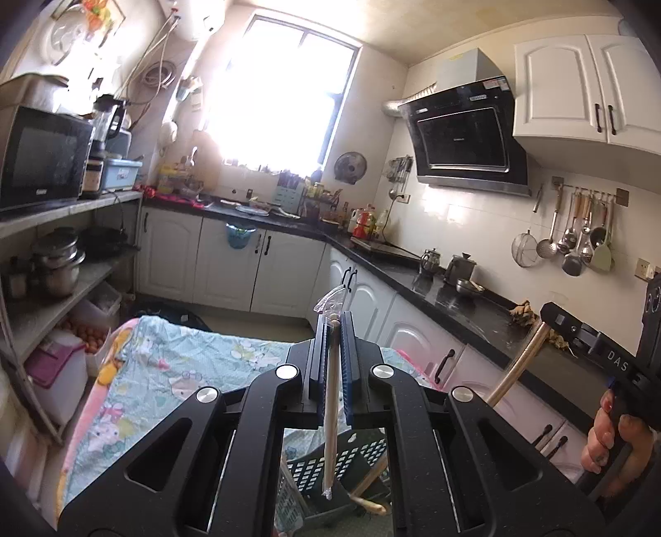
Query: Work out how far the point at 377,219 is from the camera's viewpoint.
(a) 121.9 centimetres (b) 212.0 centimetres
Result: (b) 212.0 centimetres
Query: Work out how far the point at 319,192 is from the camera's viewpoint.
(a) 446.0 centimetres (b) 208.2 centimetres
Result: (b) 208.2 centimetres
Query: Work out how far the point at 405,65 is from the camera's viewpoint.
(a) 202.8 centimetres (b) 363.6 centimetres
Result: (a) 202.8 centimetres
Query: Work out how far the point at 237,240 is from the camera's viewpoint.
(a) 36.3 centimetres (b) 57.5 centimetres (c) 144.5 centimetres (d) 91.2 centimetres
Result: (c) 144.5 centimetres
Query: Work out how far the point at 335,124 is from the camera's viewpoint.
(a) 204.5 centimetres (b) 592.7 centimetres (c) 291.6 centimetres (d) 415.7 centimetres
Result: (a) 204.5 centimetres
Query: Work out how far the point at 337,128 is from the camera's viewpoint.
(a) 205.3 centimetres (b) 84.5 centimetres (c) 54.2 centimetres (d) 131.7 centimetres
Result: (a) 205.3 centimetres
